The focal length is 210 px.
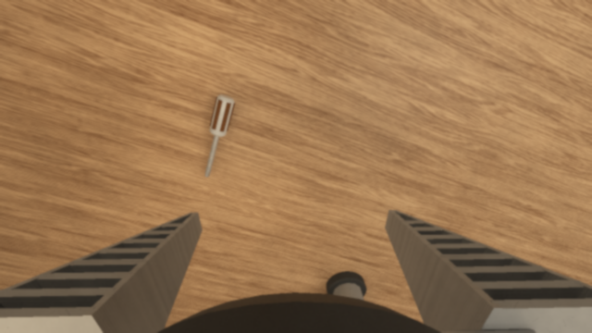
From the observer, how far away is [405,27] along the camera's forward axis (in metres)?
0.296

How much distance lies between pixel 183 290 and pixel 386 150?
53.2 cm

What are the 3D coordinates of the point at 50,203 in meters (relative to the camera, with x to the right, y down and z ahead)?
(-0.444, 0.066, 0.388)

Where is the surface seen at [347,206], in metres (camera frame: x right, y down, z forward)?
(0.099, 0.077, 0.413)

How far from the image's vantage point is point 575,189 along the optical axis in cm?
41.5

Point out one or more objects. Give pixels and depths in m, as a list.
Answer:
- screwdriver (219, 124): 0.316 m

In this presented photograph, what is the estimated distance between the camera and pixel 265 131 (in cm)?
34.9

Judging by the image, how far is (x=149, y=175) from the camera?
0.373 meters

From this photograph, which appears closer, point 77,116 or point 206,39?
point 206,39

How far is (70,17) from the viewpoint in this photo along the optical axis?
27.9cm

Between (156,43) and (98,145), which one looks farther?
(98,145)

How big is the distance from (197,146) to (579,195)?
28.63 inches

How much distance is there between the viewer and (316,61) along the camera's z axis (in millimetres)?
310

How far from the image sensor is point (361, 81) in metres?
0.323

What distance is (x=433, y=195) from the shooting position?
41.0 cm

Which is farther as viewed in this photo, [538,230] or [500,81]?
[538,230]

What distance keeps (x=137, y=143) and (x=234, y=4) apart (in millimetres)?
259

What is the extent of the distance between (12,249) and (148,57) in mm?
494
